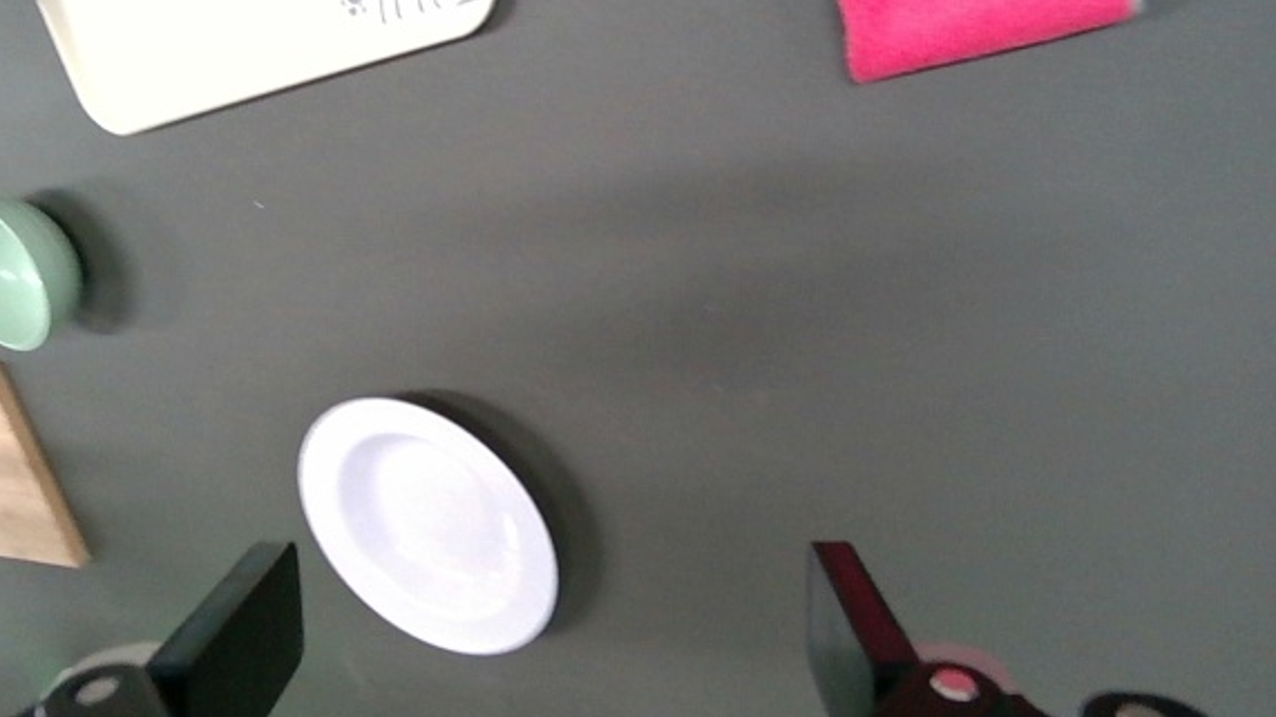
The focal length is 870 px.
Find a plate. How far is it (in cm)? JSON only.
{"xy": [421, 519], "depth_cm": 66.9}
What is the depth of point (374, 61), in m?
0.539
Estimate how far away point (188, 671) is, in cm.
11.5
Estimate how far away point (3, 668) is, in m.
1.132
